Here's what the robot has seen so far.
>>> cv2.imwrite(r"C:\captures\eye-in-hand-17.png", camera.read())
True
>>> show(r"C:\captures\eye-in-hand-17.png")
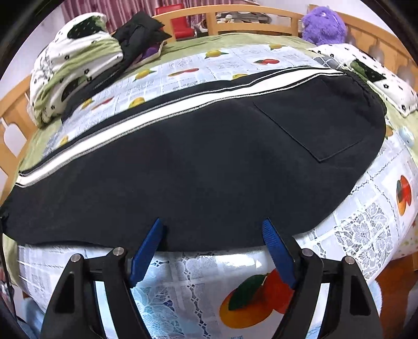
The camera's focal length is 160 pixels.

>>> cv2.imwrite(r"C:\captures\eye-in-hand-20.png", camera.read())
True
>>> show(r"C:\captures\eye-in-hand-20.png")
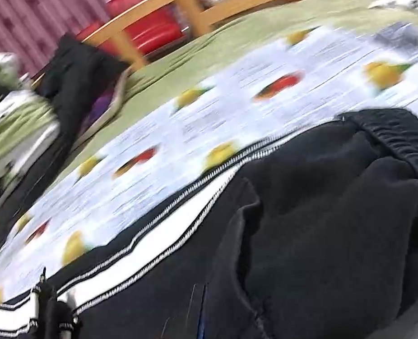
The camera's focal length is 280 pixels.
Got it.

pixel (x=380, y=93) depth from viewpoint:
28 centimetres
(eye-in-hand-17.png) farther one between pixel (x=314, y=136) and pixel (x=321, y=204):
pixel (x=314, y=136)
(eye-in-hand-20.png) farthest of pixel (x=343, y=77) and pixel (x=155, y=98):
pixel (x=155, y=98)
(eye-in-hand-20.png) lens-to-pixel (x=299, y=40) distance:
48 centimetres
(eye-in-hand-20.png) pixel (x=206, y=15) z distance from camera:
94 centimetres
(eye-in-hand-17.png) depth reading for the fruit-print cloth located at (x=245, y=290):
11 centimetres
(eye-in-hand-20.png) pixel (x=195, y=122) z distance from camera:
44 centimetres
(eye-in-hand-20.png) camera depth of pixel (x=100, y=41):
91 centimetres
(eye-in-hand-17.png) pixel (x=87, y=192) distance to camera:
17 centimetres
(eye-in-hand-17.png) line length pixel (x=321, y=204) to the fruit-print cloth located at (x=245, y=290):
10 centimetres
